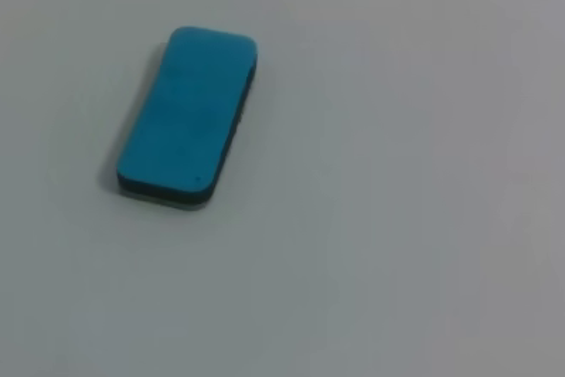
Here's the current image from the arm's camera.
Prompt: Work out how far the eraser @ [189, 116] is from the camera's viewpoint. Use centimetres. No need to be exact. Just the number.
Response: 41

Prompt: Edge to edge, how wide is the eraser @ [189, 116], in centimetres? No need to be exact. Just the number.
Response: 5

